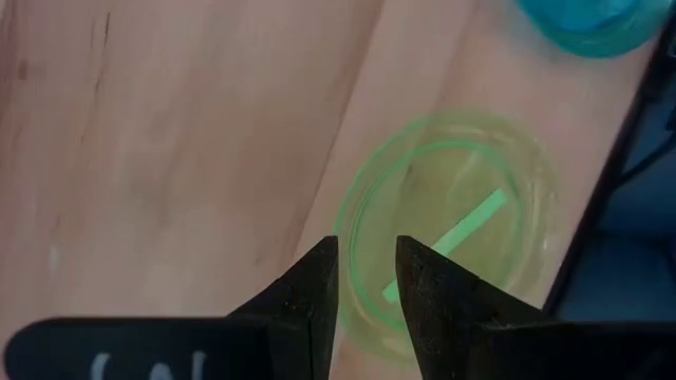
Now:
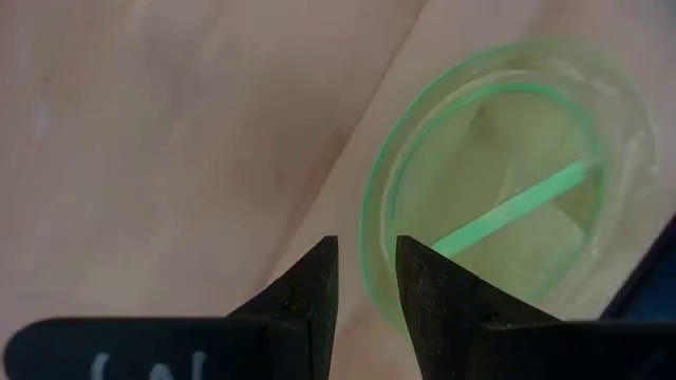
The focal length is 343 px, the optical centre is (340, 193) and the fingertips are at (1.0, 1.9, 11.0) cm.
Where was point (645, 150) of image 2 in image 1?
[545, 182]
